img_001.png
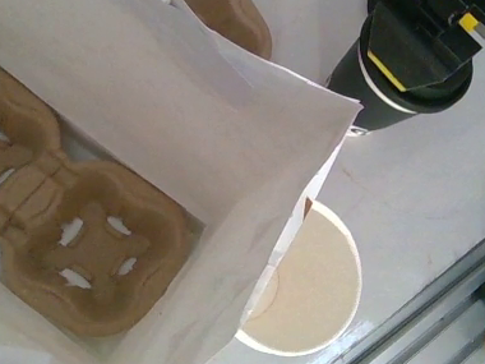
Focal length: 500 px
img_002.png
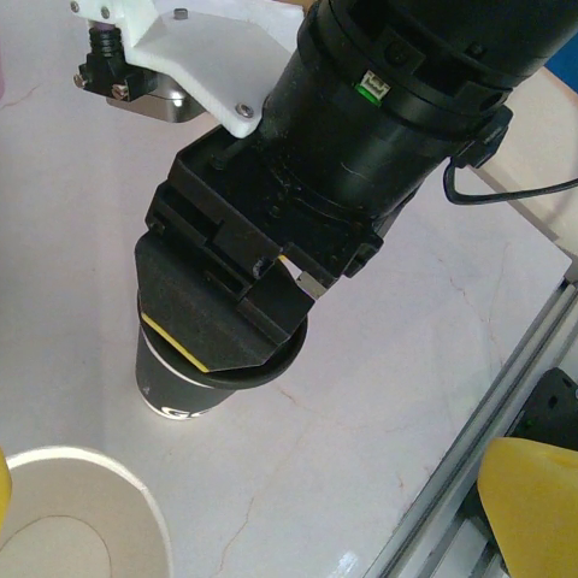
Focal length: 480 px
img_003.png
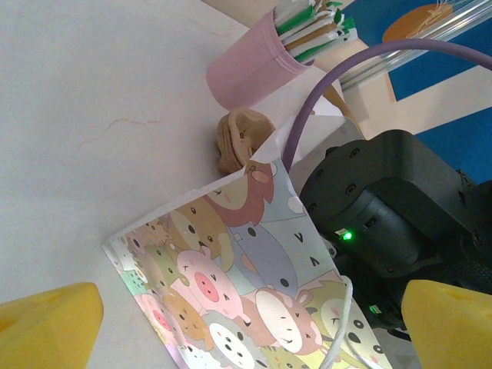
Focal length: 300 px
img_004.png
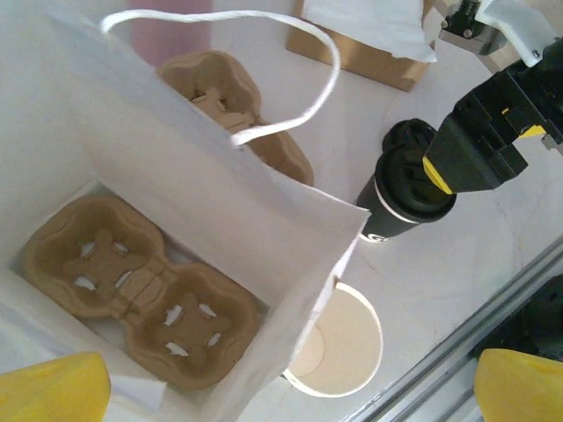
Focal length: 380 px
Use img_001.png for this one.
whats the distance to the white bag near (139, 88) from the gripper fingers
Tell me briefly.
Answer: Distance is 16.6 cm.
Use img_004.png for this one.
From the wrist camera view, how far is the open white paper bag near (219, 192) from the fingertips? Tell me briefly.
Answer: I estimate 16.4 cm.
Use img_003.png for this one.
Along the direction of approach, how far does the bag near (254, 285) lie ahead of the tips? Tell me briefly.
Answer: Looks like 7.8 cm.
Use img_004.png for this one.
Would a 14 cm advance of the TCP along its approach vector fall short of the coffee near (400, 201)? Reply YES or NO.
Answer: YES
